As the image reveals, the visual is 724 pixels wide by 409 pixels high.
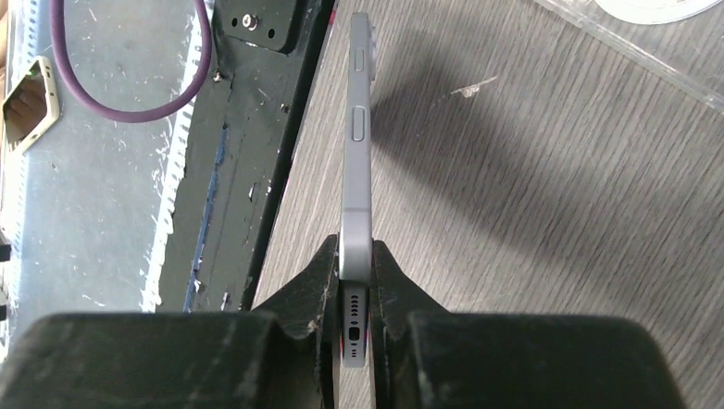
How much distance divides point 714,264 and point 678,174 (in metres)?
0.036

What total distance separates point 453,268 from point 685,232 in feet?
0.324

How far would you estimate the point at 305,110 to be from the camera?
0.267m

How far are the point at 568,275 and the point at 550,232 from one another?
0.067 ft

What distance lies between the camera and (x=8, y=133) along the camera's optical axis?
554 millimetres

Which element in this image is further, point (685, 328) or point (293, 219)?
point (293, 219)

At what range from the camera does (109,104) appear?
16.01 inches

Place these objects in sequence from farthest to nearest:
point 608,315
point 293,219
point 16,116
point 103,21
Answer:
1. point 16,116
2. point 103,21
3. point 293,219
4. point 608,315

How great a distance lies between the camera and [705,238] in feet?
0.490

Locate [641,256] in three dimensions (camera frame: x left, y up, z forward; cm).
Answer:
(-11.4, -2.1, 16.2)

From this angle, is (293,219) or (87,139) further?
(87,139)

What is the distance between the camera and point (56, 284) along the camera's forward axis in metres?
0.525

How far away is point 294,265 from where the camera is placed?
275 millimetres

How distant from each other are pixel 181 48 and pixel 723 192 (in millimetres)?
359

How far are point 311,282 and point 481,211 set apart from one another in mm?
124

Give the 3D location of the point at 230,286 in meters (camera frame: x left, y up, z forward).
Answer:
(0.104, -0.065, 0.319)

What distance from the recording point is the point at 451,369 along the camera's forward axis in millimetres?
32

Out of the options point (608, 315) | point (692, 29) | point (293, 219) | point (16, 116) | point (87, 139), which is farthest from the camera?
point (16, 116)

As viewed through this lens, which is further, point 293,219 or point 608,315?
point 293,219

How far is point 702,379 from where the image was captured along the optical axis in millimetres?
153

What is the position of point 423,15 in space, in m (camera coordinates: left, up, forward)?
(-0.032, 0.099, 0.209)

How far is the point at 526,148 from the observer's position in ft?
0.603

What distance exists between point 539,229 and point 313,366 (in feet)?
0.524
